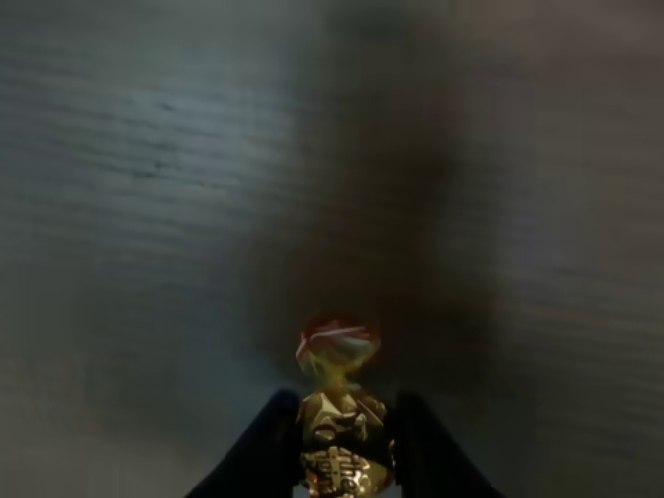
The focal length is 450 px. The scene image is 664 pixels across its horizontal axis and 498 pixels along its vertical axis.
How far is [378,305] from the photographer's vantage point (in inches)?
4.15

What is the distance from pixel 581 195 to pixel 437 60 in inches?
1.71

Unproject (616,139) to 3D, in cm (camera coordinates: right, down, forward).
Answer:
(6.2, -2.4, 9.5)

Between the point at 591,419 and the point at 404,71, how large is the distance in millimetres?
95

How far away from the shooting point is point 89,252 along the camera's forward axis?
107 mm

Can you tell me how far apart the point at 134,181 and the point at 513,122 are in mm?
84

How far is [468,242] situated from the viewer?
0.101 metres

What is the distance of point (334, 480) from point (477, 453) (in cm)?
4.9

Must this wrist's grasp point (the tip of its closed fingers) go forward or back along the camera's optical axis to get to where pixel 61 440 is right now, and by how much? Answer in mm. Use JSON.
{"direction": "forward", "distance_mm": 18}

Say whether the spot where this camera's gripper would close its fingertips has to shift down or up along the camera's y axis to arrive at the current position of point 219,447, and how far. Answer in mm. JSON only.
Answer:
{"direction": "down", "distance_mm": 19}

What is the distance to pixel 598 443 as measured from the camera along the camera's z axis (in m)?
0.110

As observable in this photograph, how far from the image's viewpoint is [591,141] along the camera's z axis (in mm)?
95

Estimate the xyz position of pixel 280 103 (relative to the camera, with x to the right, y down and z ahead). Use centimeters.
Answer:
(-1.1, -3.1, 9.7)

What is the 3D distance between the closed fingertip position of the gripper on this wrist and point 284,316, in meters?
0.024

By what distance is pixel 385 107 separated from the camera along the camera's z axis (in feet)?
0.315

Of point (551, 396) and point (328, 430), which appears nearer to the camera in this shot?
point (328, 430)

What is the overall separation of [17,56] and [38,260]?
0.044 metres

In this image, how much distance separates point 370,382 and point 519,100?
0.073m

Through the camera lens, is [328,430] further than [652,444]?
No

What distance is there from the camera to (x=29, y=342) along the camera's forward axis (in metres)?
0.112

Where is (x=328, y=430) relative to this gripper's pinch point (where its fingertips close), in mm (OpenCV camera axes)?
(-6, 2, -15)

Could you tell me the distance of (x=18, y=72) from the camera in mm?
99

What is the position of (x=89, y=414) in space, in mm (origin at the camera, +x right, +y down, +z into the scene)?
(-60, 41, 115)

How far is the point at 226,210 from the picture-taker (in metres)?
0.103
